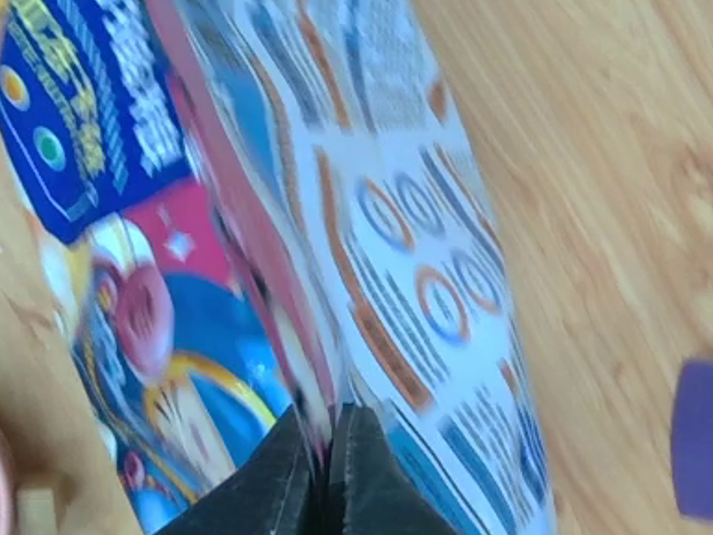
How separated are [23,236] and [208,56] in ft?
0.77

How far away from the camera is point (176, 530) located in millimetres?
87

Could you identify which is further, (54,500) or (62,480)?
(62,480)

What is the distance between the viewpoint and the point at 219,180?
0.602 ft

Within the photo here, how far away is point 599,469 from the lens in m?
0.45

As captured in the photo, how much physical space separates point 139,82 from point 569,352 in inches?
12.47

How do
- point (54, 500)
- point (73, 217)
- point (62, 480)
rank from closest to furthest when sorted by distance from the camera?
point (73, 217) → point (54, 500) → point (62, 480)

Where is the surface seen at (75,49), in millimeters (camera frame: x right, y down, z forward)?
(-74, -57, 213)

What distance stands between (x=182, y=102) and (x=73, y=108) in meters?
0.05

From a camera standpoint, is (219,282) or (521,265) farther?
(521,265)

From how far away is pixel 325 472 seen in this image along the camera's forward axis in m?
0.11

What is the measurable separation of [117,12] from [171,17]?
20 millimetres

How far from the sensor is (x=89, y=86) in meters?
0.21

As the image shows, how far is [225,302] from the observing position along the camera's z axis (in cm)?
18.3

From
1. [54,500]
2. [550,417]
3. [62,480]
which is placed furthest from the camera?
[550,417]

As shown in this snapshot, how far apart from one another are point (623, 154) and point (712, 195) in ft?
0.21

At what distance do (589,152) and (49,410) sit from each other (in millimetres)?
320

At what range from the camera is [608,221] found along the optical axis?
0.46 metres

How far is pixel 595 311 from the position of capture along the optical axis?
0.45 metres

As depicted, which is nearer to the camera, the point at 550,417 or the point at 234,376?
the point at 234,376

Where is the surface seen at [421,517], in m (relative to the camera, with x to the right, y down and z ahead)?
(0.008, 0.029, 0.090)

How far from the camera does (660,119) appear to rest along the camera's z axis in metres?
0.47

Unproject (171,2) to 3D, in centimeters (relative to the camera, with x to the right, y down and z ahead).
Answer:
(-4.2, -5.9, 18.3)
